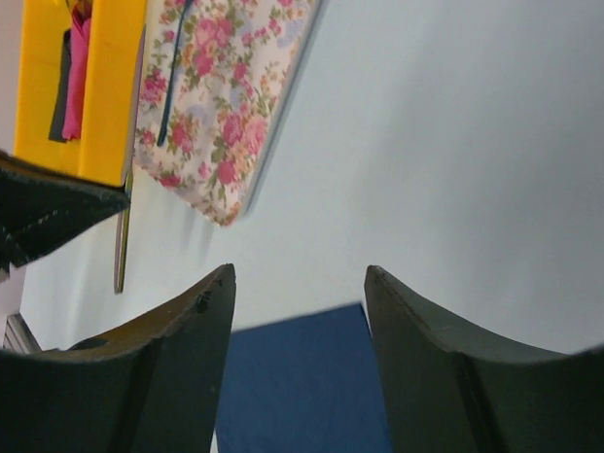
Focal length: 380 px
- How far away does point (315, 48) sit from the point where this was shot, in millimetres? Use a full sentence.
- Point (315, 48) has a depth from the camera of 309 mm.
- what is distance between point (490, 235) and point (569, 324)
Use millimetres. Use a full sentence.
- The Euclidean distance from point (490, 235) to point (569, 324) measures 62 mm.
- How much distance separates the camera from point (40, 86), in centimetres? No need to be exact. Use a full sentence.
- The depth of point (40, 86) is 58 cm.
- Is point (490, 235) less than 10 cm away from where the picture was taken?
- no
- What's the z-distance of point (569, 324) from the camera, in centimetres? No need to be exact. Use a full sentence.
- Point (569, 324) lies at roughly 21 cm from the camera.
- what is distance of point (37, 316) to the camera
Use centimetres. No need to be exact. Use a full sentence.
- Point (37, 316) sits 68 cm from the camera.
